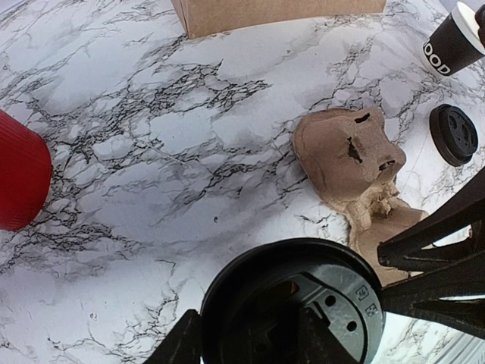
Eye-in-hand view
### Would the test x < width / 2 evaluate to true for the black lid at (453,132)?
no

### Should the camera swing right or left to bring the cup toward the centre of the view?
right

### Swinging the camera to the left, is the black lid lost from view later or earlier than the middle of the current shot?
earlier

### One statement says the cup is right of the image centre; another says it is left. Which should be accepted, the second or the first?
the first

